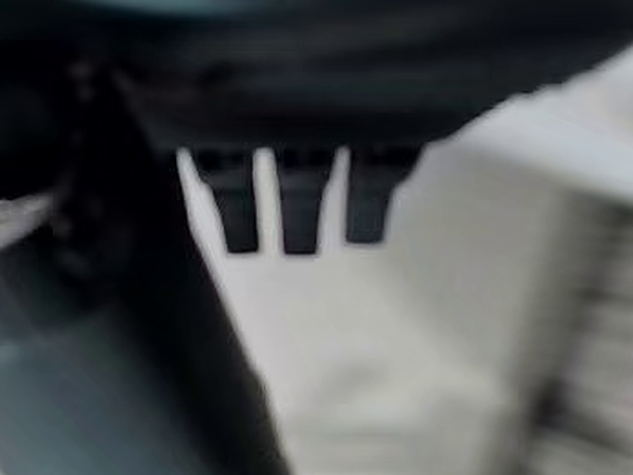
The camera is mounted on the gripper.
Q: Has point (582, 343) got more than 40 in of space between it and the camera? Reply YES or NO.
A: NO
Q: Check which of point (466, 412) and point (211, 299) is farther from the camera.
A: point (466, 412)
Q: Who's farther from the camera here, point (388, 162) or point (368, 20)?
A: point (388, 162)
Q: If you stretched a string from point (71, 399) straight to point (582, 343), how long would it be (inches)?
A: 32.1
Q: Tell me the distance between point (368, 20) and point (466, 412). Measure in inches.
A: 33.3
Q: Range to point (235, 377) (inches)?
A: 3.2
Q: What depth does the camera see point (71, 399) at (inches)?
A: 2.6
